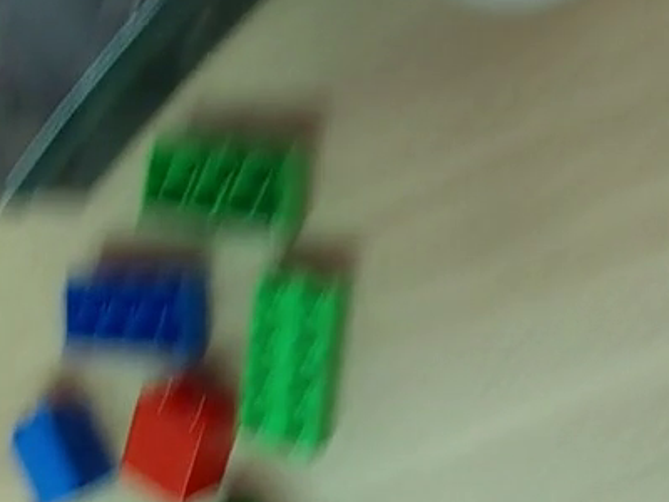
If I put my fingers on the left side of the blue lego @ [62, 455], from the camera's view, are they between the blue lego @ [62, 455] and the green lego @ [286, 404]?
no
Suppose a detector swapped the horizontal pixel positions of the blue lego @ [62, 455] and the green lego @ [286, 404], with x growing rightward. Would the x-value it gives the blue lego @ [62, 455] be too small or too large?
too large
